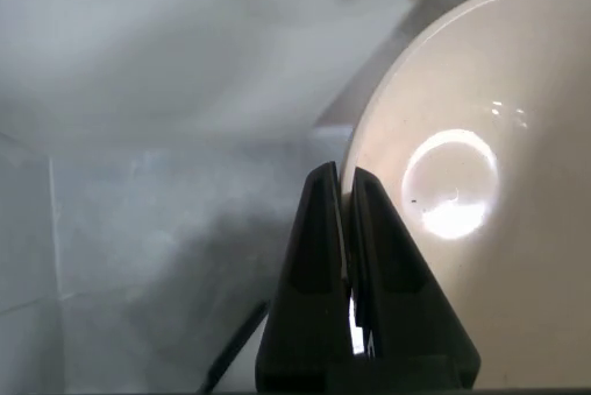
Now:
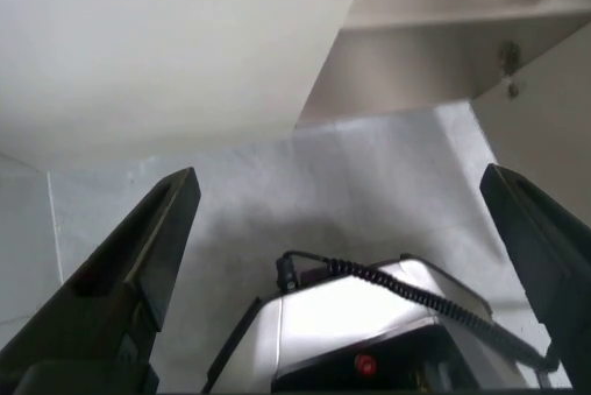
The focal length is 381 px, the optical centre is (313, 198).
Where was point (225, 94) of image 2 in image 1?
[248, 99]
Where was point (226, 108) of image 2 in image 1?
[245, 111]
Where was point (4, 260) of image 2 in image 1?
[5, 249]
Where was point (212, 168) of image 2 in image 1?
[217, 166]
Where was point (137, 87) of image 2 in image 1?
[163, 89]
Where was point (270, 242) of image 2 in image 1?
[271, 241]
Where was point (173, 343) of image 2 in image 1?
[170, 337]
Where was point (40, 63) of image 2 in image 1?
[72, 63]
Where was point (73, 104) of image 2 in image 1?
[95, 100]
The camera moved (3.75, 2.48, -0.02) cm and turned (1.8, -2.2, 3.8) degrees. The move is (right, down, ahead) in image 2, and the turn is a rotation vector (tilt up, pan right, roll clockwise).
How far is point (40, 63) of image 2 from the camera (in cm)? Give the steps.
Same point in image 1: (72, 63)
Lens distortion: small
Without the rotation = (72, 63) rotated by (-1.8, 2.2, -3.8) degrees = (87, 94)
Shift in x = 87 - 40 = 47 px
Pixels from centre = 87 - 313 = -226 px
Depth = (focal length * move right - pixels from centre * move ahead) / shift = (381 * 3.75 - (-226) * (-0.02)) / 47 = (1428.75 - 4.52) / 47 = 1424.23 / 47 = 30.3 cm
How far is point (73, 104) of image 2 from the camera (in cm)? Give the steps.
Same point in image 1: (95, 100)
Lens distortion: small
Without the rotation = (95, 100) rotated by (-1.8, 2.2, -3.8) degrees = (110, 128)
Shift in x = 110 - 73 = 37 px
Pixels from centre = 110 - 313 = -203 px
Depth = (focal length * move right - pixels from centre * move ahead) / shift = (381 * 3.75 - (-203) * (-0.02)) / 37 = (1428.75 - 4.06) / 37 = 1424.69 / 37 = 38.5 cm
